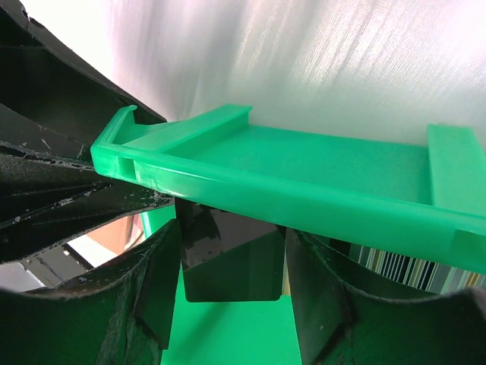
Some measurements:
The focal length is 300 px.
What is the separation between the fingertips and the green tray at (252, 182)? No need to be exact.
~8 centimeters

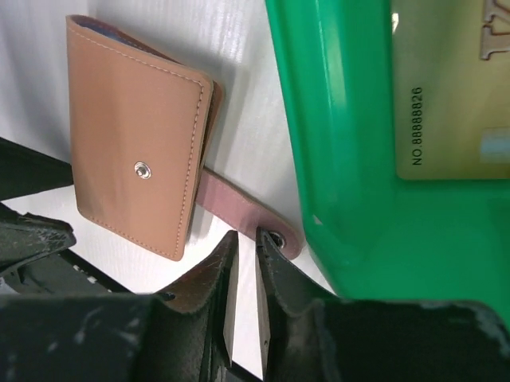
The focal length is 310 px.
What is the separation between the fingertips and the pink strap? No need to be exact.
~2 centimeters

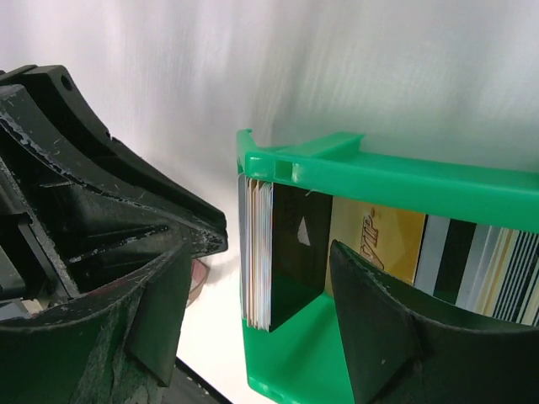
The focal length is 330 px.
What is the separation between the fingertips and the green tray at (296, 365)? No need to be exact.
~7 centimeters

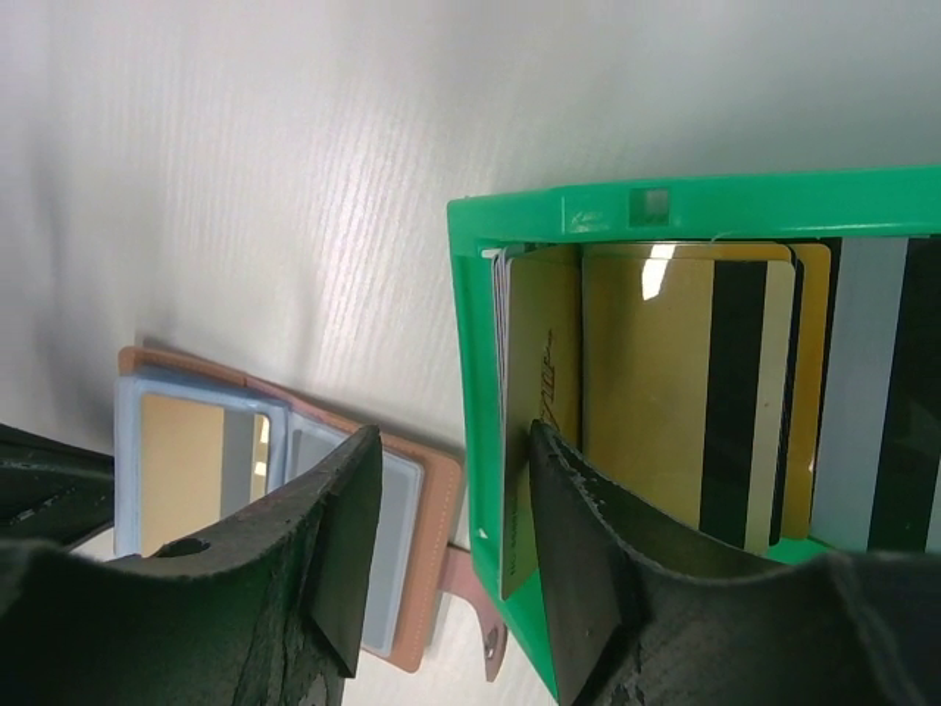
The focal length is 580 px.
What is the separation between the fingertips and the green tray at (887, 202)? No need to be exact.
~10 centimeters

